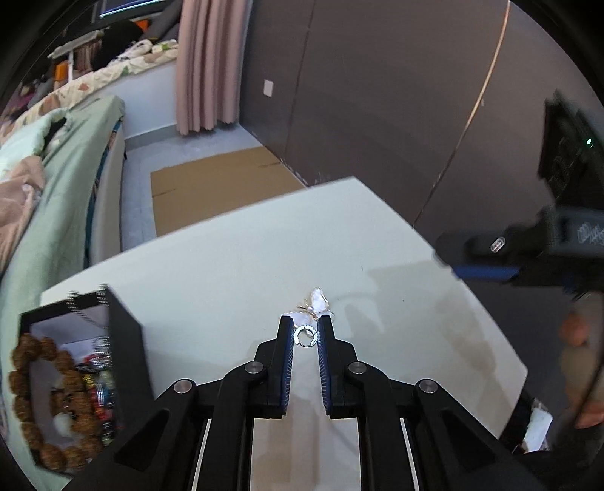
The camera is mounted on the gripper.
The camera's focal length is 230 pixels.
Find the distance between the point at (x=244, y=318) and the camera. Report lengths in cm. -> 17.4 cm.
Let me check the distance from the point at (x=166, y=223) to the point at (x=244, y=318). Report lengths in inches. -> 32.2 in.
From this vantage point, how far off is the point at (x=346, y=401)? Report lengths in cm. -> 6.5 cm.
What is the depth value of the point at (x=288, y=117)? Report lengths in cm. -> 95.7 cm.
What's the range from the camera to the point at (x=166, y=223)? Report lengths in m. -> 0.795 m.
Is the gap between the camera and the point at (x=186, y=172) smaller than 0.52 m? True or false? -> False.
